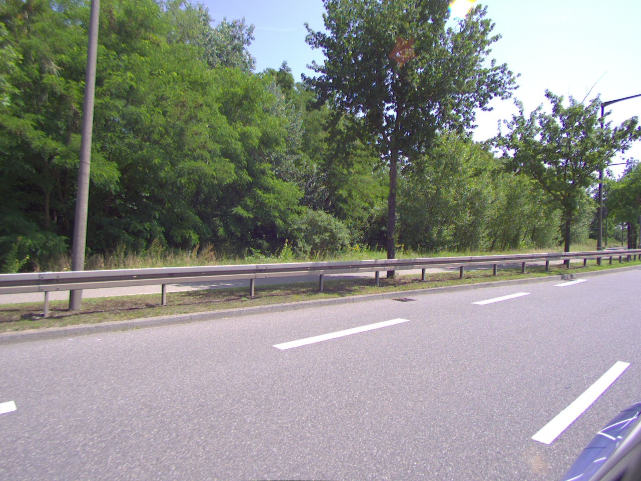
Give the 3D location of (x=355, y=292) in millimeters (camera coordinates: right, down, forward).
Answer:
(833, 1225, 9907)

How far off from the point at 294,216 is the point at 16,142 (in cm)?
1138

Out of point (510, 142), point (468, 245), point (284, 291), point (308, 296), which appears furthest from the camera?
point (468, 245)

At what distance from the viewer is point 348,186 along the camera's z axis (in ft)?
75.4

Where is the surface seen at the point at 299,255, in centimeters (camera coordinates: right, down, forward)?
(-101, 67, 1855)

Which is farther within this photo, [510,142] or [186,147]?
[510,142]

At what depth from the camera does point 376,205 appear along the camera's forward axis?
81.5 ft

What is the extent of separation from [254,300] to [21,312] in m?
4.19

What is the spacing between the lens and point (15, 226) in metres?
10.6

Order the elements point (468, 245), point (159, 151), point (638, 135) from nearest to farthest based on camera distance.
point (159, 151) → point (638, 135) → point (468, 245)

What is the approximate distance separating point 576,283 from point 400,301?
8.00m

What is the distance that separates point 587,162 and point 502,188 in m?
6.91

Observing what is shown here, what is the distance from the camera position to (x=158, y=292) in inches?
360

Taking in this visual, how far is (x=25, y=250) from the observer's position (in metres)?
10.8

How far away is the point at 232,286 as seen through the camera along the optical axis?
1033 centimetres

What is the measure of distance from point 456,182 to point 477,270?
430 inches

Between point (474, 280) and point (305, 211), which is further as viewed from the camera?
point (305, 211)

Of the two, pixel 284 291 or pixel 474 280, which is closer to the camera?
pixel 284 291

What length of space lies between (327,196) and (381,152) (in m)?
8.72

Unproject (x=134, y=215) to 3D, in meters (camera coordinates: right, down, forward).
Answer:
(-7.09, -0.93, 14.61)

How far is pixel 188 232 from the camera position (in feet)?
51.6

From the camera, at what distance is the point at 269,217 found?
19.4m

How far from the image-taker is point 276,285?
10741mm
